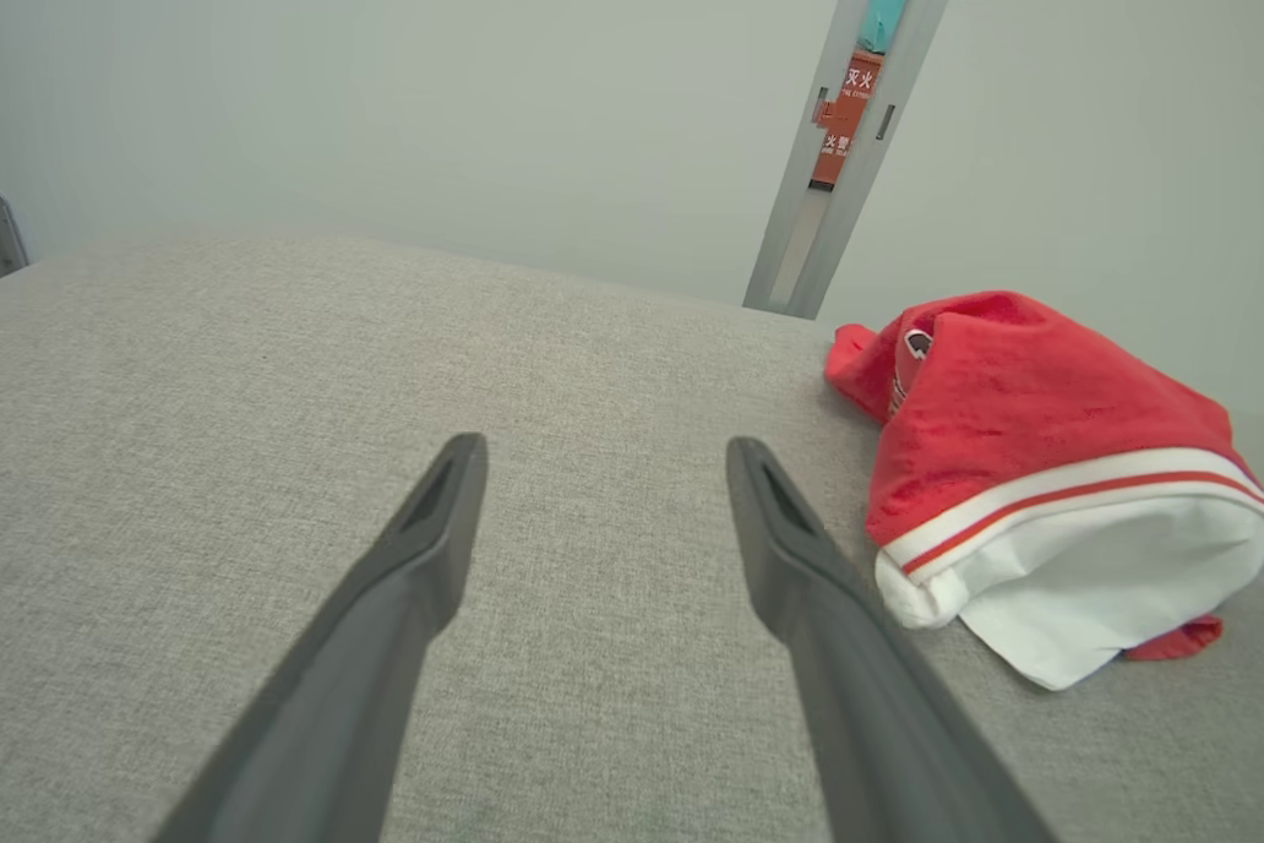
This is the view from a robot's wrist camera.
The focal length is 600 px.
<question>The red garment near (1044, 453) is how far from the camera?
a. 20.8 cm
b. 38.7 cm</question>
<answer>a.</answer>
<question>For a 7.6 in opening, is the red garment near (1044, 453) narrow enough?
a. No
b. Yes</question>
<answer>b.</answer>
